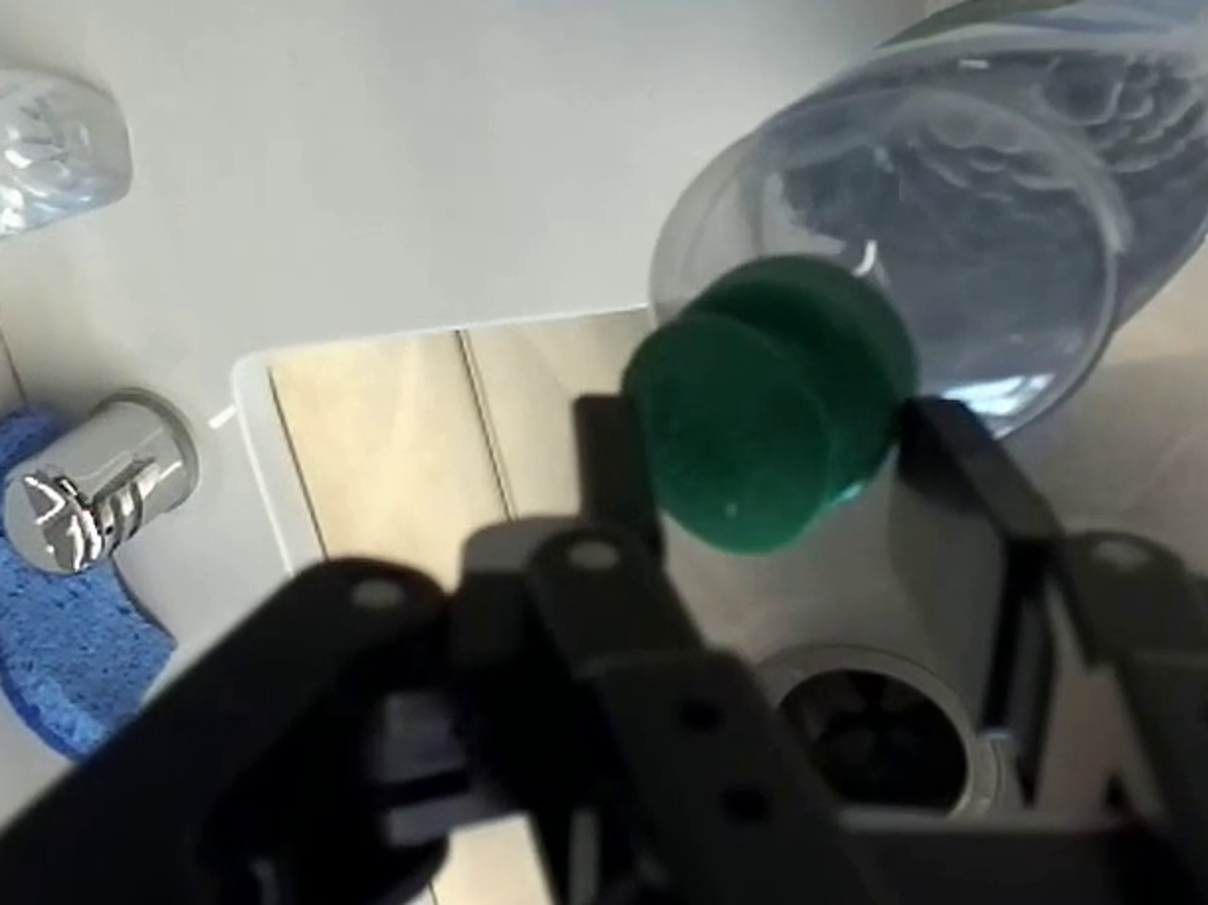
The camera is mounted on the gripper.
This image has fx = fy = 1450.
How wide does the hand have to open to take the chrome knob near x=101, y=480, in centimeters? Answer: Approximately 4.1 cm.
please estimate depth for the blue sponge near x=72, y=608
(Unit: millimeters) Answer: Close to 502 mm.
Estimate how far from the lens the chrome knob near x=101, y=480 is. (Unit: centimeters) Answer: Estimated at 47.4 cm.
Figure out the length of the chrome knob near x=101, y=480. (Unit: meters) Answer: Roughly 0.071 m.
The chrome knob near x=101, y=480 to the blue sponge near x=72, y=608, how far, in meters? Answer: Approximately 0.058 m.
